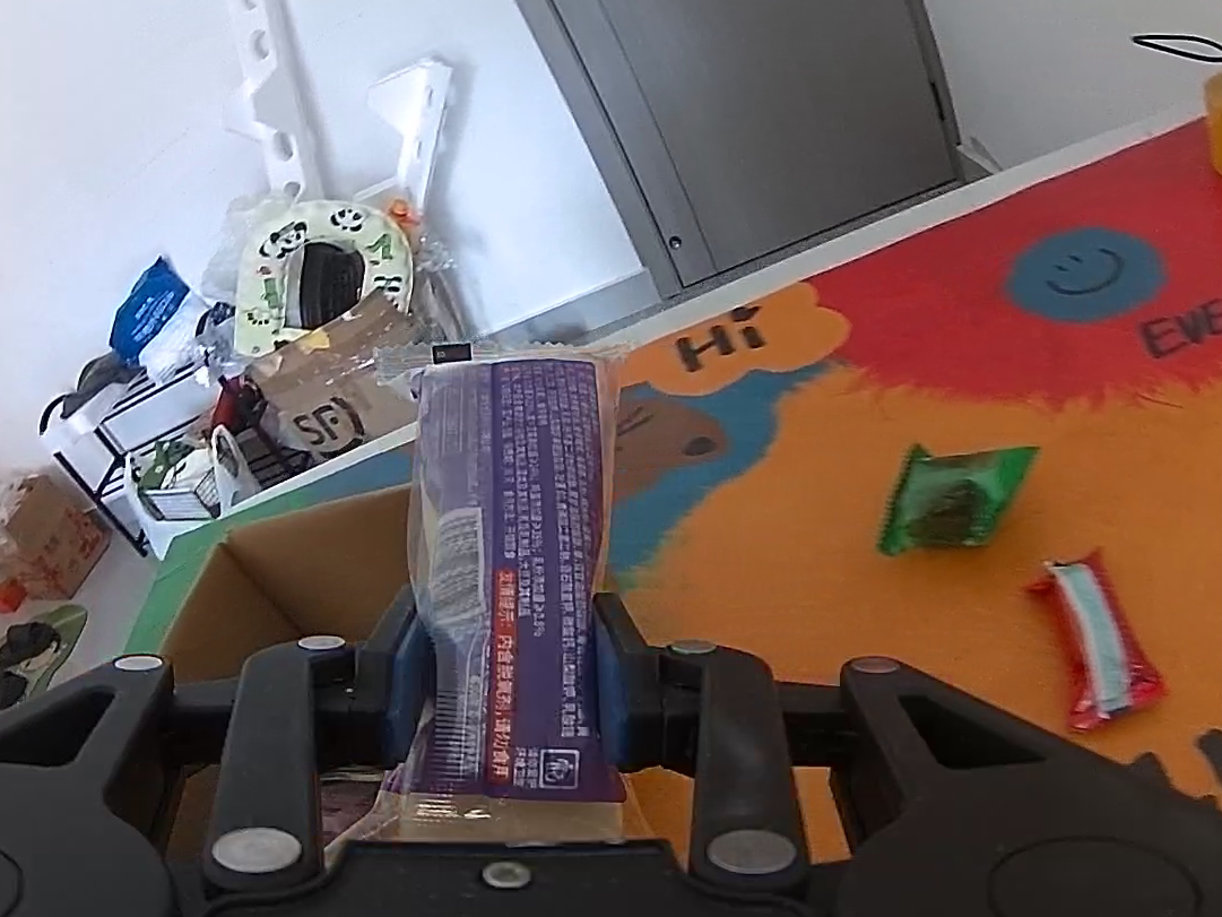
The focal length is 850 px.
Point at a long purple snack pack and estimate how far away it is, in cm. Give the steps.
Location: (511, 494)
Opposite edges: (414, 580), (595, 580)
Size in the image = 595 − 414 = 181 px
Real size ≈ 3.0 cm
Distance from the camera = focal length × real size / size in the image = 850 × 3.0 / 181 = 14.1 cm
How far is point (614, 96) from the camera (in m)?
1.79
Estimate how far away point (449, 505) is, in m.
0.14
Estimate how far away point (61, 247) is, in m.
1.99
